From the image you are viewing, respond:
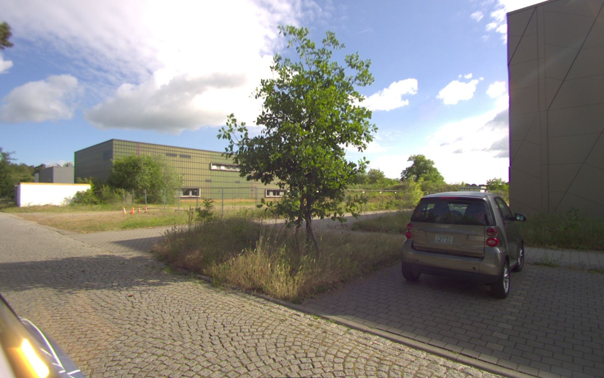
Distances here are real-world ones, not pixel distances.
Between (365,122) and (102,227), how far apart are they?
14.1m

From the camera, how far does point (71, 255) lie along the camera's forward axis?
7.92m

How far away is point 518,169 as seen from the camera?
1502 cm

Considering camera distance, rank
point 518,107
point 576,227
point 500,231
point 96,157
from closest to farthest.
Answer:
point 500,231
point 576,227
point 518,107
point 96,157

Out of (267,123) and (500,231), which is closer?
(500,231)

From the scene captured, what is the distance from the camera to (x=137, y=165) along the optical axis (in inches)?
1581

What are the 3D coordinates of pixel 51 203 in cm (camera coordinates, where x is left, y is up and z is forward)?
(2618, -163, 3346)

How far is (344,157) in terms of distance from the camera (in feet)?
26.6

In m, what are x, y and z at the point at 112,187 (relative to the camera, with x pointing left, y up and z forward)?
(22.42, 0.00, 38.11)

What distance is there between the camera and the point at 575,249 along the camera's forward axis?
789 centimetres

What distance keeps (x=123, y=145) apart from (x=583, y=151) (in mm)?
56526

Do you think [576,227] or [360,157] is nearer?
[360,157]

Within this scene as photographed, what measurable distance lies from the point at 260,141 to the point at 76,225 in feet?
49.2

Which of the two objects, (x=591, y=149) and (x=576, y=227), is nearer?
(x=576, y=227)

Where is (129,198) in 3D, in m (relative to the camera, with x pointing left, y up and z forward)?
(18.58, -1.16, 34.75)

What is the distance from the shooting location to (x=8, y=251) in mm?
8471

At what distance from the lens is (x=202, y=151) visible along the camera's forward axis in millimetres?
63165

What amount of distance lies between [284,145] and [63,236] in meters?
10.3

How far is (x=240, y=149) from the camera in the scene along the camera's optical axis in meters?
6.96

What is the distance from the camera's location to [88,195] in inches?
1408

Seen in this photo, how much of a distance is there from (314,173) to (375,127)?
2.24 metres

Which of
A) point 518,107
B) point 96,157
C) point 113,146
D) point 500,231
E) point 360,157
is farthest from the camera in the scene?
point 96,157

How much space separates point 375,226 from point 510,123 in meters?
9.36
